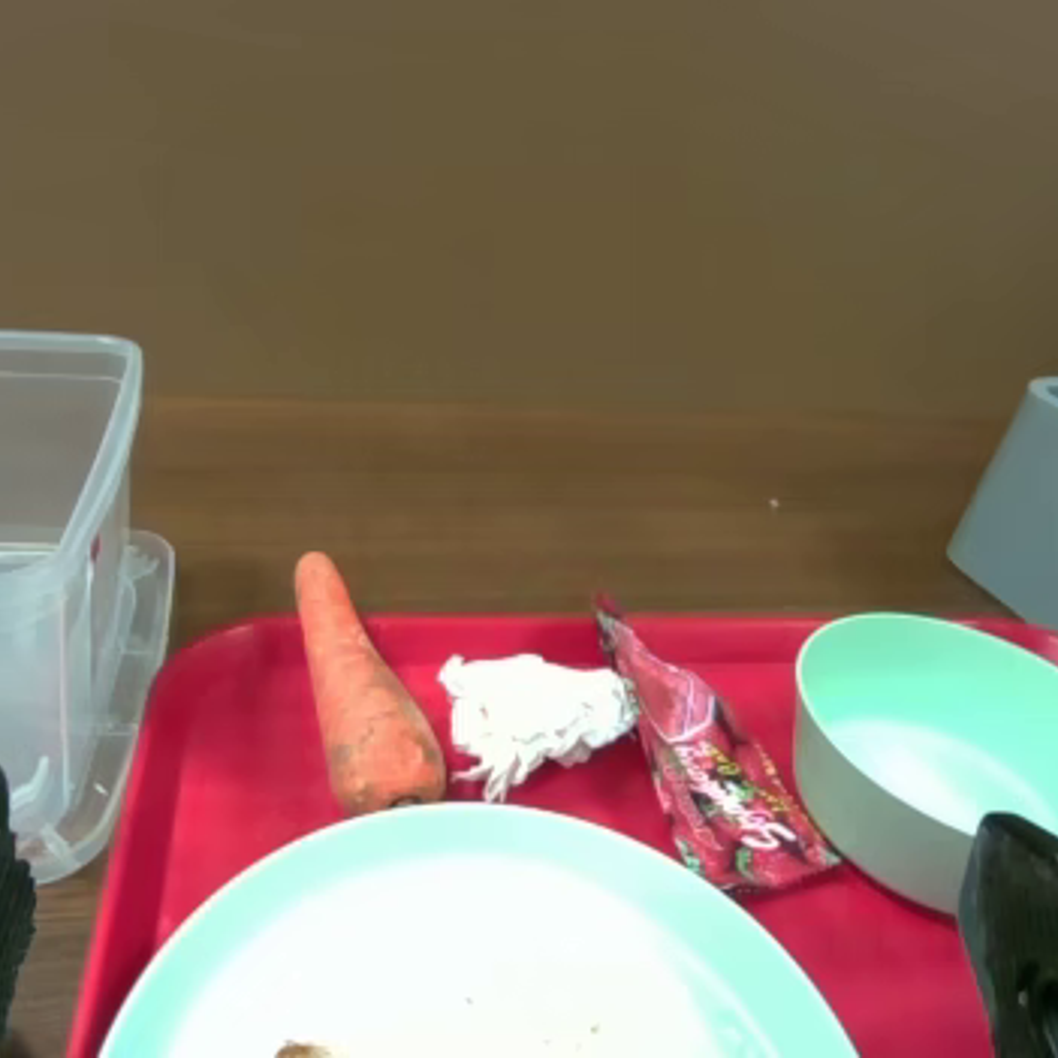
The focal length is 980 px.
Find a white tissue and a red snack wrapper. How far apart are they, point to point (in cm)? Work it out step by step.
White tissue: at (538, 709), depth ≈ 33.8 cm
Red snack wrapper: at (752, 845), depth ≈ 32.4 cm
Gap in the image plane ≈ 8.2 cm
Depth gap = 33.8 - 32.4 = 1.4 cm
Straight-line distance = √(gap in the image plane² + depth gap²) = √(8.2² + 1.4²) = 8.3 cm
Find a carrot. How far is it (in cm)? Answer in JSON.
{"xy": [378, 736], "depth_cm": 31.3}
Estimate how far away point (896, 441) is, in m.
0.667
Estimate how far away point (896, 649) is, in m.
0.382
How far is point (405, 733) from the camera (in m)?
0.315
